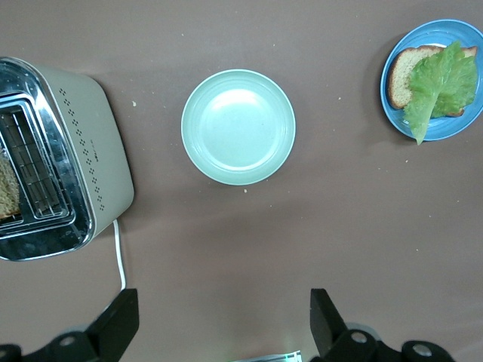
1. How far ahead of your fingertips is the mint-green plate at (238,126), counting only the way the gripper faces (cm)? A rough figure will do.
37
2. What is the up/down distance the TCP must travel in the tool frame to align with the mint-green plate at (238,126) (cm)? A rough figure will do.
13 up
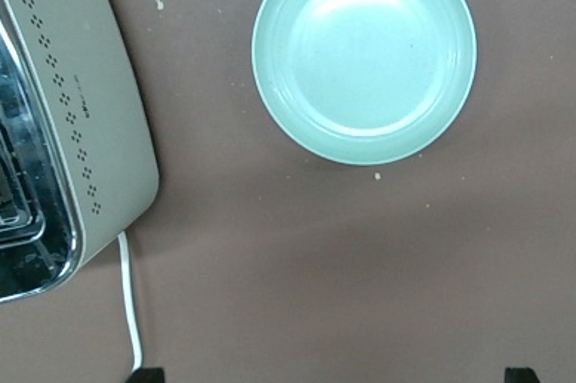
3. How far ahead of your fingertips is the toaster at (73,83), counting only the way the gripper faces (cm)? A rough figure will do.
25
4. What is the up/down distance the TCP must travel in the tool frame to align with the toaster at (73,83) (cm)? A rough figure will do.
10 up
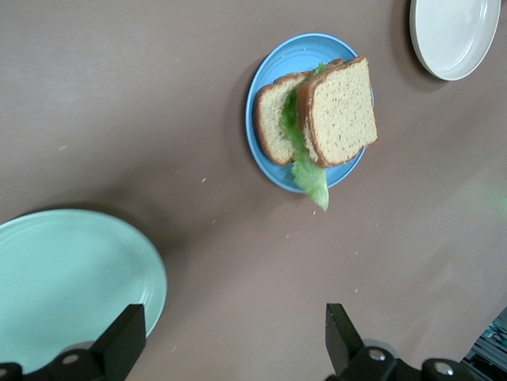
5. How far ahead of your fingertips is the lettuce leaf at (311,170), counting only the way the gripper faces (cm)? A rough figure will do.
22
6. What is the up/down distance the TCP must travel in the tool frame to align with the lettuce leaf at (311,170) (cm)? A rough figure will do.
7 up
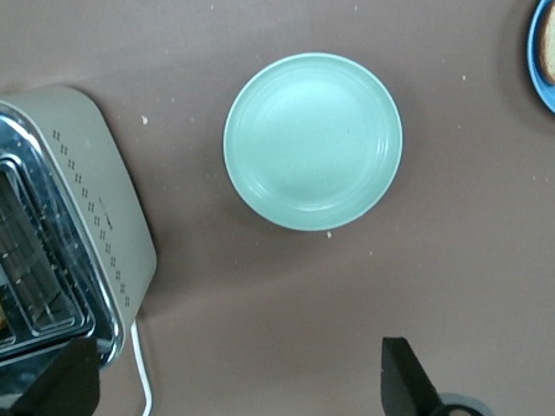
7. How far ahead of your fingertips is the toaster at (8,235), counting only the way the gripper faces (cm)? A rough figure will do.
23
